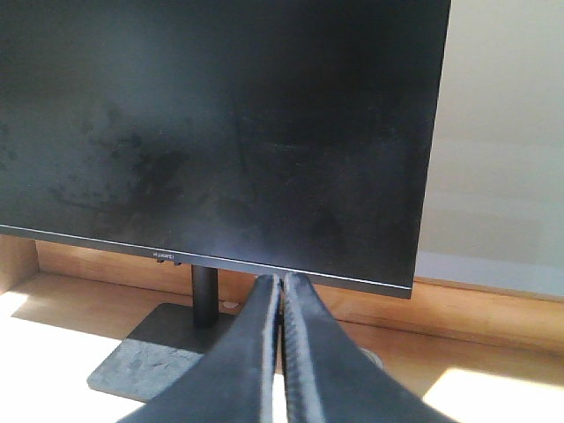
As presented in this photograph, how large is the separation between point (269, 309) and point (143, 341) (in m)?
0.555

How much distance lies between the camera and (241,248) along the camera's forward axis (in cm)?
46.7

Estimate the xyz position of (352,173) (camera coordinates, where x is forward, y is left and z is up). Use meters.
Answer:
(0.416, -0.069, 0.024)

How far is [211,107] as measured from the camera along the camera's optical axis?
1.423 ft

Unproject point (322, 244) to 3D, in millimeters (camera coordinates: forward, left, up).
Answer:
(443, -43, -47)

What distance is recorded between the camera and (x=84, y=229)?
1.685 ft

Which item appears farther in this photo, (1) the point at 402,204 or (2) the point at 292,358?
(1) the point at 402,204

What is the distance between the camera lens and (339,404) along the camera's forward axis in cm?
6.3

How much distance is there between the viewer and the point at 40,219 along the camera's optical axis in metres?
0.527

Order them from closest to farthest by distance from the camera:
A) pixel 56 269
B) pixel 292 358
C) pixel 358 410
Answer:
pixel 358 410 → pixel 292 358 → pixel 56 269

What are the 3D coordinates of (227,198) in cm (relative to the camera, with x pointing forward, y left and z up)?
(45.6, 5.5, 0.0)

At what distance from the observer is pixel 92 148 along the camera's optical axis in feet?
1.582

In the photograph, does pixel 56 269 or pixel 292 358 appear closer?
pixel 292 358

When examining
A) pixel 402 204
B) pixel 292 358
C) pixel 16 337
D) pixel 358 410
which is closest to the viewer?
pixel 358 410

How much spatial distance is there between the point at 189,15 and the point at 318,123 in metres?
0.159

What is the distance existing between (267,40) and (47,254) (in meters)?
0.581

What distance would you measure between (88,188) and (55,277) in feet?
1.132

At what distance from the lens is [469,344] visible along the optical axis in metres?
0.616

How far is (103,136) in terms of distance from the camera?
47.4cm

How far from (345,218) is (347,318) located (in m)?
0.284

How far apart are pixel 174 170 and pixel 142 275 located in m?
0.323

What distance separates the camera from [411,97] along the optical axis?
38.5cm

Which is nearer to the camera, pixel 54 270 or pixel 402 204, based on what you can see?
pixel 402 204
